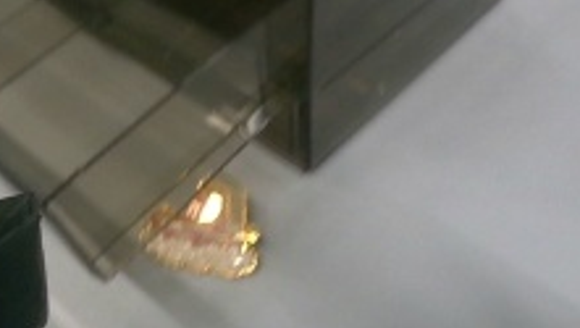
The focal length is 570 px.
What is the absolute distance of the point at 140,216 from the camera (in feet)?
0.442

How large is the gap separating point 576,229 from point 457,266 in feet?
0.131

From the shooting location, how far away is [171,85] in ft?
0.721

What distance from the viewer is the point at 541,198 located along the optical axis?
0.606ft

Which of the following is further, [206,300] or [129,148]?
[206,300]

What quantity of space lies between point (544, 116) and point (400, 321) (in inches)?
3.89

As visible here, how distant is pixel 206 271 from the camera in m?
0.167

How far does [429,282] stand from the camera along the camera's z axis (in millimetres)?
166

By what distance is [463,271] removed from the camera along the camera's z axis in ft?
0.550

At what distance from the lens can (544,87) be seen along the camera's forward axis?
218mm

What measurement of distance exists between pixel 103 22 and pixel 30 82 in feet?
0.124

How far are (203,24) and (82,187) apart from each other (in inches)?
3.21

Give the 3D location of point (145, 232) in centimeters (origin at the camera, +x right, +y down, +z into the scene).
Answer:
(-3.5, 1.7, 13.8)

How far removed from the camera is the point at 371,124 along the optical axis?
207 millimetres

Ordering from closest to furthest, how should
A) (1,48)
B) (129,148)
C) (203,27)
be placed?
(129,148) → (203,27) → (1,48)

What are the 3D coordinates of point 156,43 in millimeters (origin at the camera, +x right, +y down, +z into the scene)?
(-49, -44, 208)

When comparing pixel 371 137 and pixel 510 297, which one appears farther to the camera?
pixel 371 137

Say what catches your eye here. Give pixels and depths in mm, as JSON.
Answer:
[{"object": "small gold trinket", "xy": [203, 229], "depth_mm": 169}, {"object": "pulled-out bottom drawer", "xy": [24, 119], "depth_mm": 211}, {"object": "white tabletop", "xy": [442, 305], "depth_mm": 161}]
